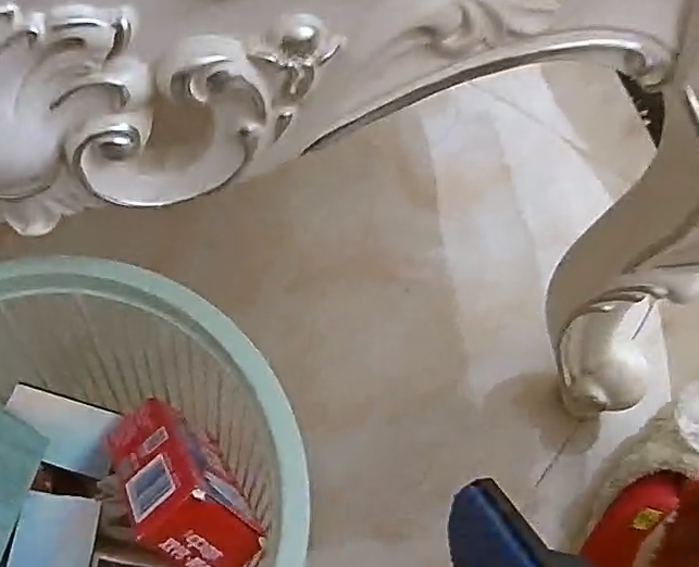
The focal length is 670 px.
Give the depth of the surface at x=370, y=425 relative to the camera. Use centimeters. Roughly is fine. About 52 centimeters
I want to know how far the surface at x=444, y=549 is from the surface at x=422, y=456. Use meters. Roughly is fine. About 0.08 meters
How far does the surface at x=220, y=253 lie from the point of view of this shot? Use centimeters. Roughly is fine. About 60 centimeters
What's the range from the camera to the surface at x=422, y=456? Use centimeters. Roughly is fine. About 51 centimeters
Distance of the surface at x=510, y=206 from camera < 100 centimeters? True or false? True
